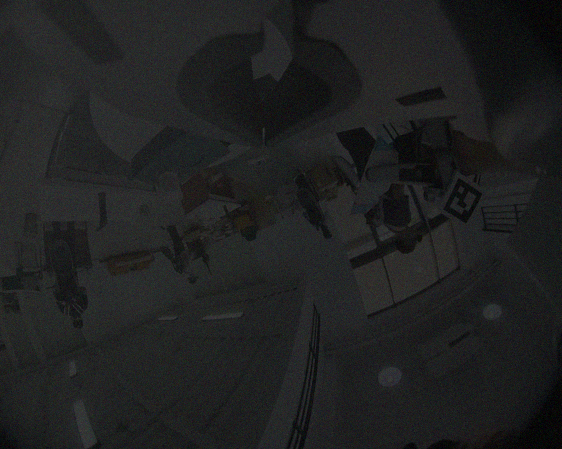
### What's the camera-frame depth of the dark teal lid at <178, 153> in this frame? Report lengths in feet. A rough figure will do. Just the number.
1

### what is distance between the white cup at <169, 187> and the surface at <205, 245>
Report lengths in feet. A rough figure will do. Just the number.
19

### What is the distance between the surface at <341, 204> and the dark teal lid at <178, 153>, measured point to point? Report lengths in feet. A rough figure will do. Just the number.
16

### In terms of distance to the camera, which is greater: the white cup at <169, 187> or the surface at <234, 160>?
surface at <234, 160>

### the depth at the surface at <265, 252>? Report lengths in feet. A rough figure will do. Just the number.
16

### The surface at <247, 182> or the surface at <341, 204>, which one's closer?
surface at <247, 182>

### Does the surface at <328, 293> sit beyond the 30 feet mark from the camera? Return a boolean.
false

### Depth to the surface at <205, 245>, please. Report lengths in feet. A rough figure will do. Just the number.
18

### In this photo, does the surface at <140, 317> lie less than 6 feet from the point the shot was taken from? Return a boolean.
false

